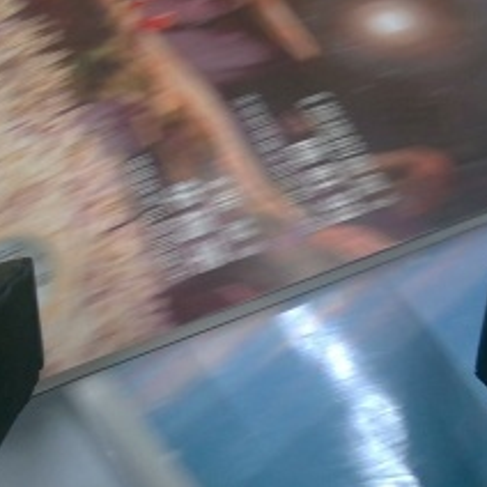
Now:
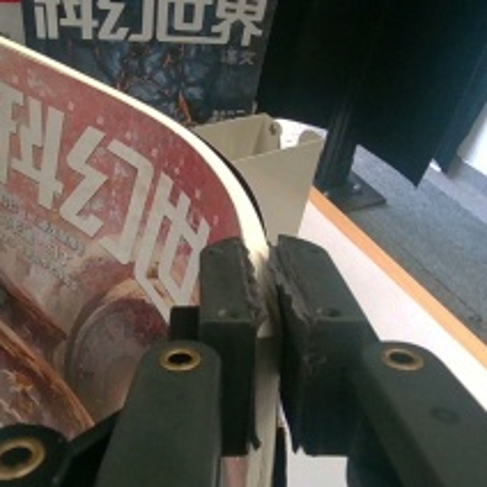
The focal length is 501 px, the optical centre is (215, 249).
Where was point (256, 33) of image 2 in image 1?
out of view
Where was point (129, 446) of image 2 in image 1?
on the gripper
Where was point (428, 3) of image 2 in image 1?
out of view
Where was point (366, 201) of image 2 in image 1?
out of view
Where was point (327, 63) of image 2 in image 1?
out of view
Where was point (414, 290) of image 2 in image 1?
out of view
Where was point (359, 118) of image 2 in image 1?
out of view
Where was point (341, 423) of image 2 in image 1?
on the gripper
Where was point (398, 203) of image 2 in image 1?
out of view
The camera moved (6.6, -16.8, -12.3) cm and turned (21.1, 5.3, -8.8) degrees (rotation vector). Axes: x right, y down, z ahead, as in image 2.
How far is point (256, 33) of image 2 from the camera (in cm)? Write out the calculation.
In image 1: out of view, so can't triangulate
Depth ≈ 38.6 cm
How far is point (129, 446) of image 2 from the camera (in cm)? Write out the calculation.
In image 1: it moves with the camera, so can't triangulate
Depth ≈ 5.5 cm
